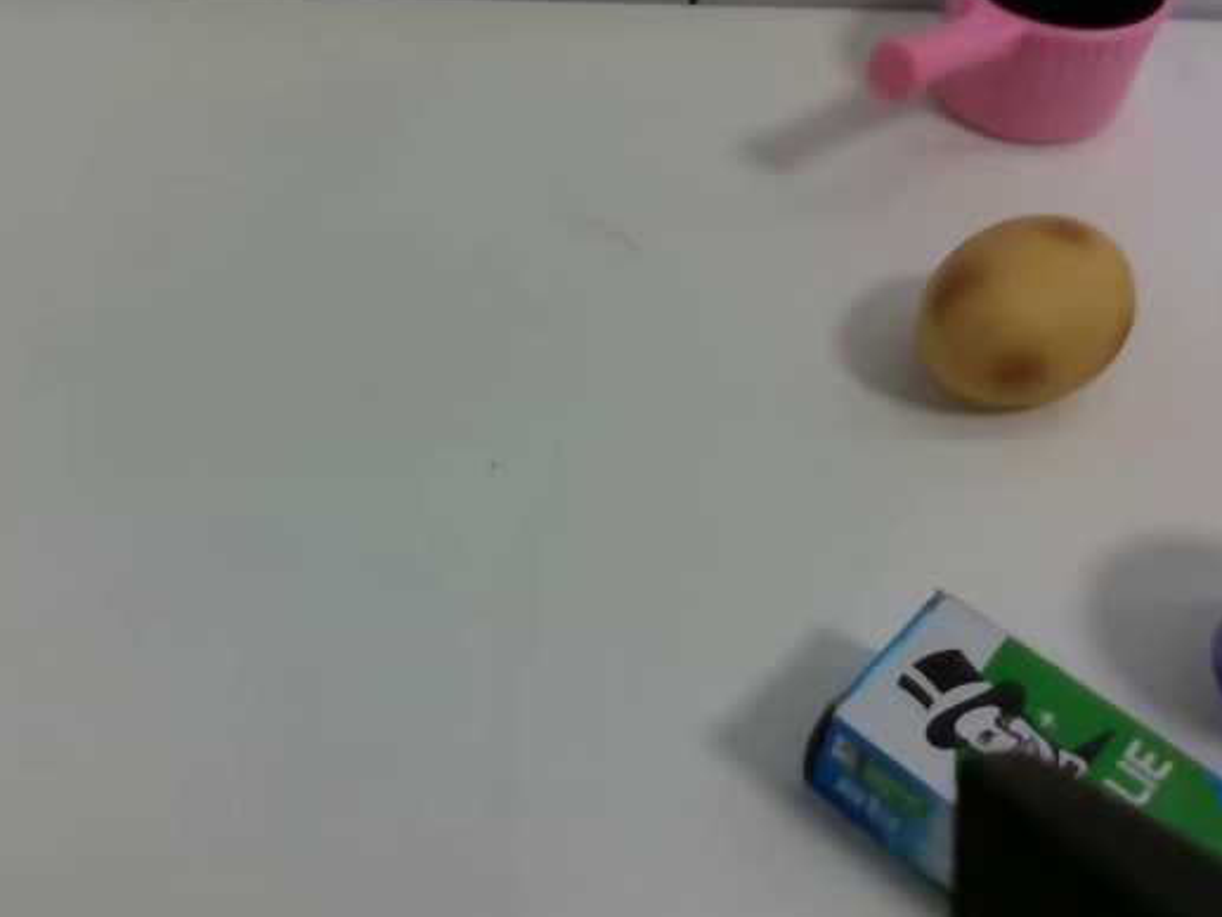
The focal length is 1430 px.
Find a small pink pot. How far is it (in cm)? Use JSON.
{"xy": [1057, 5], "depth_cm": 64.3}
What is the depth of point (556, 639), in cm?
44.9
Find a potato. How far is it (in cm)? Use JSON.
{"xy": [1027, 313], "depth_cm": 47.4}
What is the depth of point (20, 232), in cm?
57.9
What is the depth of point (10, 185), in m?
0.599
